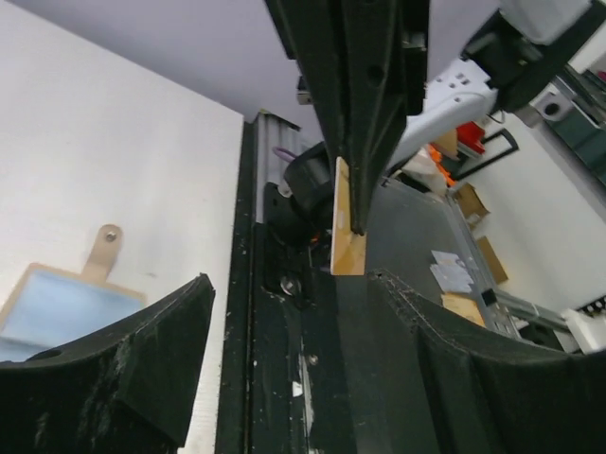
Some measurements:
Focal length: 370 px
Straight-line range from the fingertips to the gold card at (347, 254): 5.4 cm.
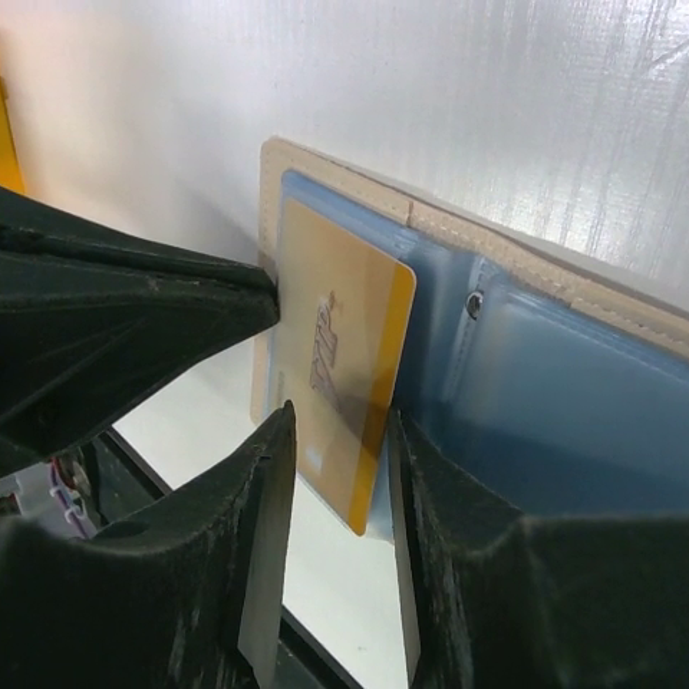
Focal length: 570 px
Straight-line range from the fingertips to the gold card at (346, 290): 3.5 cm.
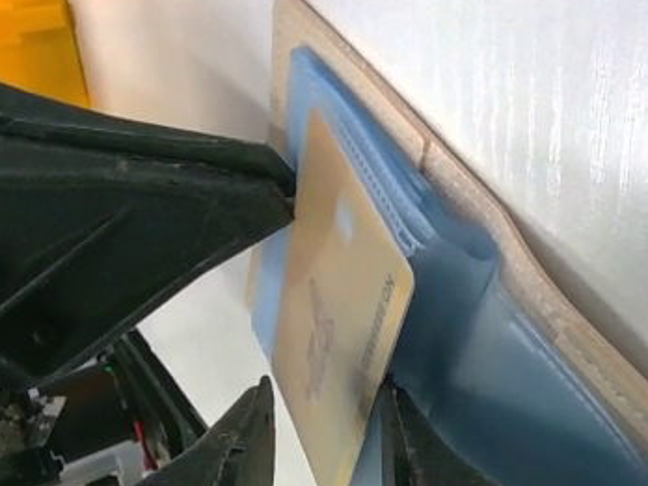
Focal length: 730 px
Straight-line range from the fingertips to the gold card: 2.6 cm.
